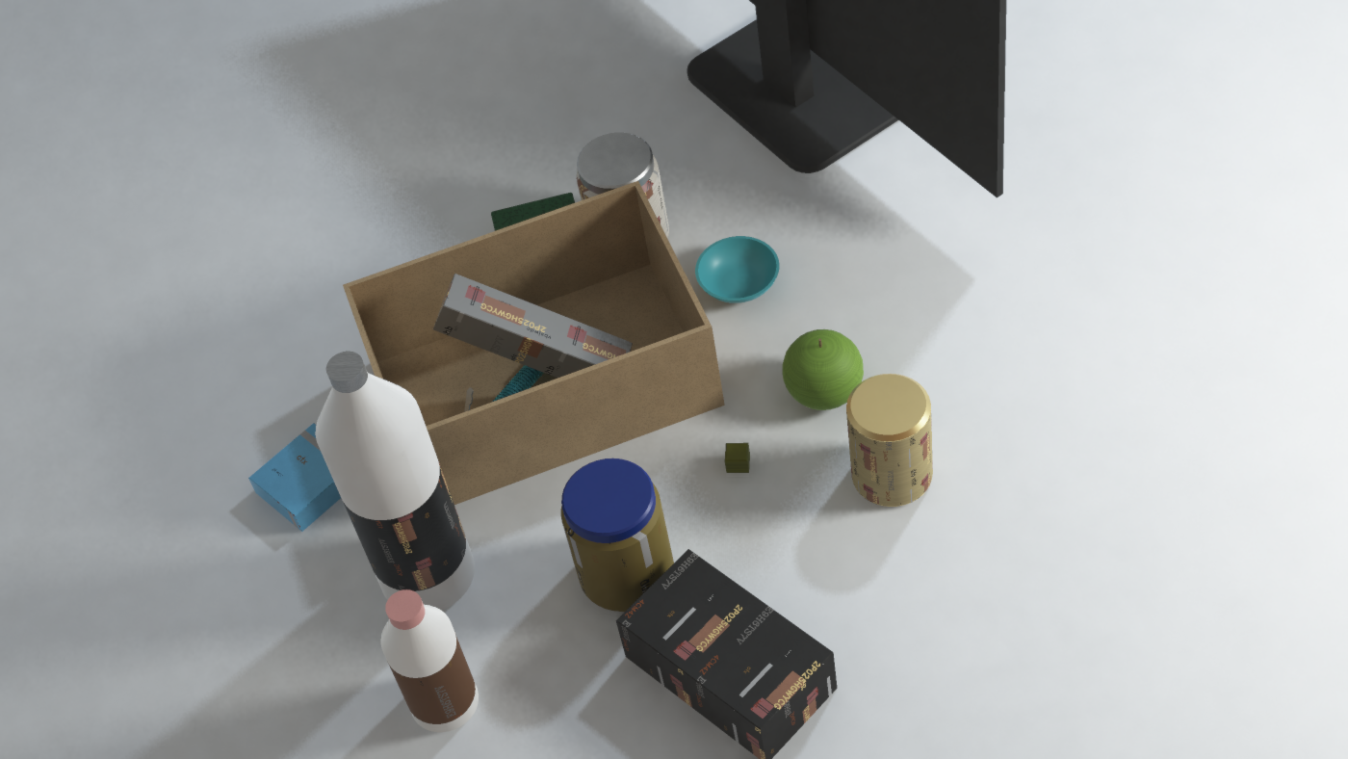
<question>Now find how far the monitor at (866, 79) is from the block at (737, 458). [m]</question>
<answer>roughly 0.43 metres</answer>
<question>Depth reading at the bowl at (737, 269) (m)?</question>
<answer>roughly 2.03 metres</answer>
<question>What distance separates the surface at (1013, 20) from the camera (m)?</question>
<answer>roughly 2.20 metres</answer>
<question>What's the camera depth reading for the jar at (615, 532) (m)?</question>
<answer>roughly 1.71 metres</answer>
<question>Give me the range from the camera to the monitor at (866, 79). [m]</question>
<answer>roughly 2.04 metres</answer>
<question>How far does the block at (737, 458) lie from the point of view of this shot (m)?</question>
<answer>roughly 1.87 metres</answer>
<question>Give an estimate of the distance between the jar at (615, 532) and the bowl at (737, 269). [m]</question>
<answer>roughly 0.41 metres</answer>
<question>Compute the depth of the surface at (438, 414) in camera coordinates. [m]</question>
<answer>roughly 1.96 metres</answer>
